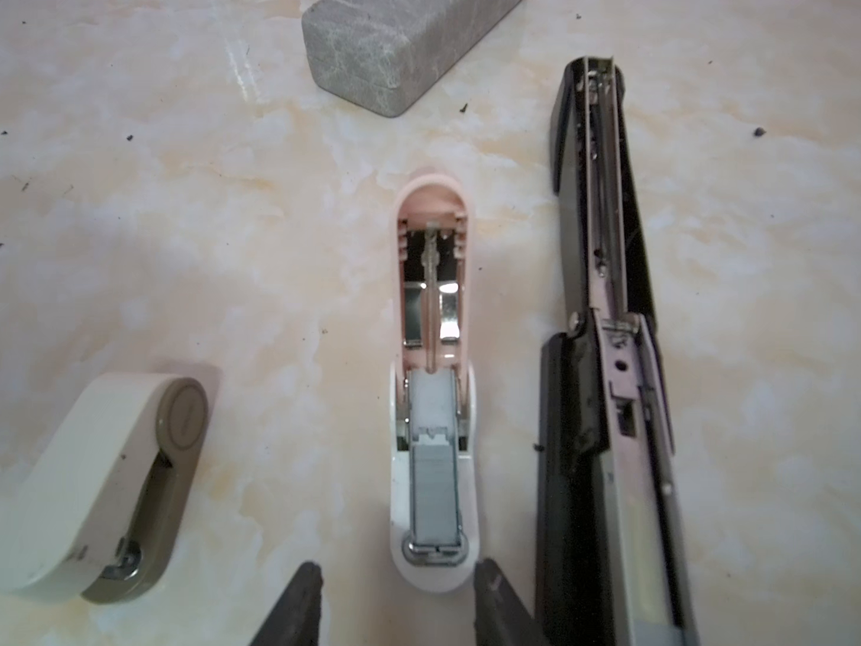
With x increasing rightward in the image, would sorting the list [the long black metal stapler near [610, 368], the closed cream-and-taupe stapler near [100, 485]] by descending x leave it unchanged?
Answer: Yes
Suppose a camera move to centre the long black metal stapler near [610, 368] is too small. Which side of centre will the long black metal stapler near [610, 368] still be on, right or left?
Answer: Right
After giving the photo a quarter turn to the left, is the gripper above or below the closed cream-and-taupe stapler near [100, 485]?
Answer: Above
